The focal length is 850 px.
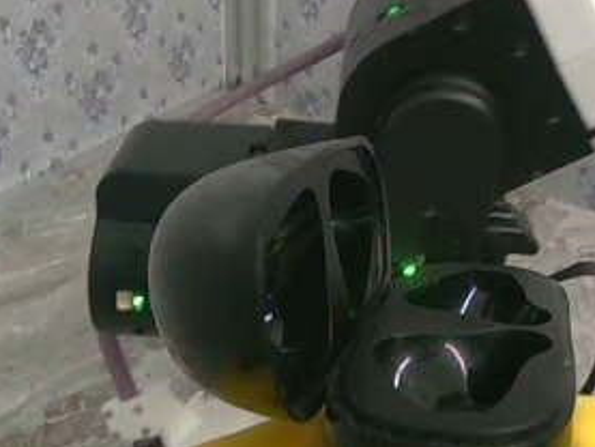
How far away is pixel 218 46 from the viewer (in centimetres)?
93.2

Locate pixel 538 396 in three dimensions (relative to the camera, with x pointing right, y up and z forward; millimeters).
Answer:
(19, -14, 68)

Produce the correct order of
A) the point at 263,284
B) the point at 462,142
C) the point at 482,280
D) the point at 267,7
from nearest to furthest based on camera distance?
the point at 263,284 → the point at 482,280 → the point at 462,142 → the point at 267,7

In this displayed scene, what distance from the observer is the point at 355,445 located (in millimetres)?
66

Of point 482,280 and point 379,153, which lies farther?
point 379,153

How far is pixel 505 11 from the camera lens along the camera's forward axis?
0.211 metres

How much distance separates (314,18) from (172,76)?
159 mm

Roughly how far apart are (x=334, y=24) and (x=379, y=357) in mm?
839

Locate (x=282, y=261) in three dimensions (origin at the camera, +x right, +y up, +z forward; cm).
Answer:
(-0.1, -0.3, 7.4)

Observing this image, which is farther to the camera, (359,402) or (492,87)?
(492,87)

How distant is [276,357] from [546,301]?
35 millimetres

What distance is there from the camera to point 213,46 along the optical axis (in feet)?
3.036

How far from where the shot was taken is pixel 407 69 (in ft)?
0.729

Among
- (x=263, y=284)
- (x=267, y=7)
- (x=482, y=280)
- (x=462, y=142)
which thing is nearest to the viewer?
(x=263, y=284)

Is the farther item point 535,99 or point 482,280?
point 535,99

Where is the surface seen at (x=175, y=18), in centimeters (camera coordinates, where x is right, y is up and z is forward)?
(-12.2, 20.7, 86.3)

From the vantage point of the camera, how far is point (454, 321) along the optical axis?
8.2 centimetres

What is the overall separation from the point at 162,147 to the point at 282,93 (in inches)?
27.79

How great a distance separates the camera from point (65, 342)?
0.573 metres

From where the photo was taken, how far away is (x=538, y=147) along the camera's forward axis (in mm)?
231

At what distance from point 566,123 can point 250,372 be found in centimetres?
18.1

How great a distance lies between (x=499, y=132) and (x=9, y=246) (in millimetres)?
520

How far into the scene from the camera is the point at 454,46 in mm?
218
